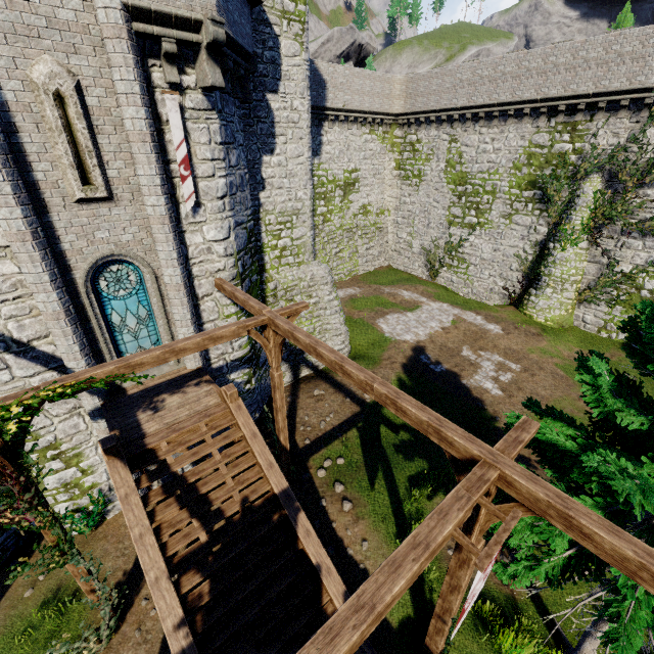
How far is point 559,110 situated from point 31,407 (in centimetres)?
2780

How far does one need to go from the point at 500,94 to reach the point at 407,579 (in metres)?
27.7

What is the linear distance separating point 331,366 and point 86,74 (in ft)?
27.9

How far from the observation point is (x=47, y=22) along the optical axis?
670 cm

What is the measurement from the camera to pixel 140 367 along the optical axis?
6875 millimetres

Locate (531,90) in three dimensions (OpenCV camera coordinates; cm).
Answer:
(1269, -1465, 2025)

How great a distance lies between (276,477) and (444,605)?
441cm

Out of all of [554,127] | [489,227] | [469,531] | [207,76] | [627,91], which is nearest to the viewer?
[469,531]

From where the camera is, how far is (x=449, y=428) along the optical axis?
502cm

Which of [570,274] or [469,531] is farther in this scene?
[570,274]

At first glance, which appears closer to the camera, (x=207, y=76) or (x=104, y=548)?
(x=207, y=76)

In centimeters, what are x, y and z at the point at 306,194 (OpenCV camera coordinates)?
(-102, -647, 1600)

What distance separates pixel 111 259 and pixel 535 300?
24959 mm

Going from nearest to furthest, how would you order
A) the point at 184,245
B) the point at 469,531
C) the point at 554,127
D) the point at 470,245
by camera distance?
the point at 469,531 < the point at 184,245 < the point at 554,127 < the point at 470,245

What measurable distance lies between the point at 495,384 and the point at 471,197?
50.7 ft

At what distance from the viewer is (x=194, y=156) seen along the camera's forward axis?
9.32m

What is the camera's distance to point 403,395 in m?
5.70

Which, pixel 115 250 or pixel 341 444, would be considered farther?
pixel 341 444

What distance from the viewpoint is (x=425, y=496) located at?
11273mm

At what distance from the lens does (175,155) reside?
9.01 metres

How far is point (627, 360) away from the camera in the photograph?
19625mm

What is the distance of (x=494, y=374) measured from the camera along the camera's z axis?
733 inches

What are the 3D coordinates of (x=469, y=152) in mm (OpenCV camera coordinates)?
(10742, -13129, 24641)
